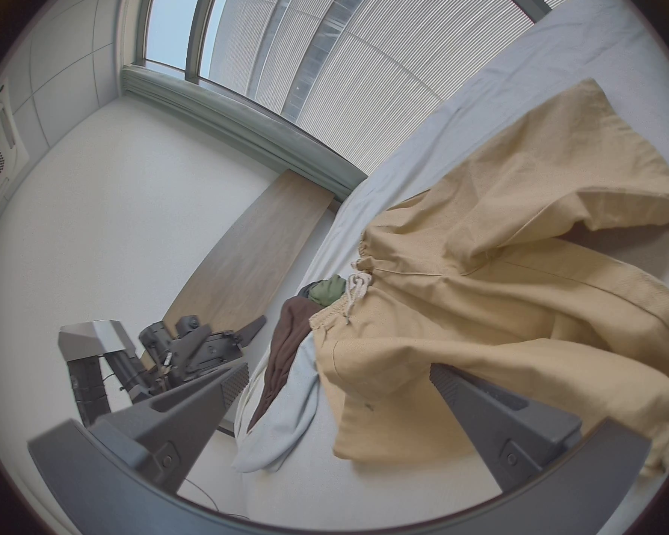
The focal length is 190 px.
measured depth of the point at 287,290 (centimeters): 98.1
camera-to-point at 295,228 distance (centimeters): 112.5
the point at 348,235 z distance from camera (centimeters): 67.2
